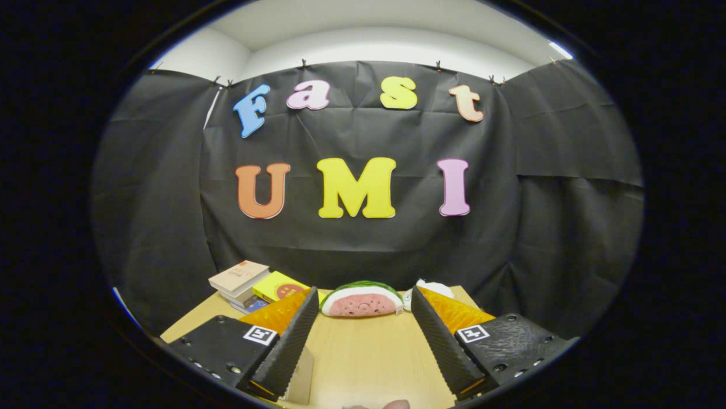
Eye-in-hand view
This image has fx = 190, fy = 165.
- How far does the camera sit from the yellow box at (279, 287)? Round it. Spell it out.
- Sixty-two centimetres
- Tell me the distance between the camera and pixel (380, 307). Round it. Spell it out.
- Fifty-five centimetres
- Tell me the distance between pixel (410, 177) and the yellow box at (279, 287). Round it. Spell it out.
- Seventy-nine centimetres
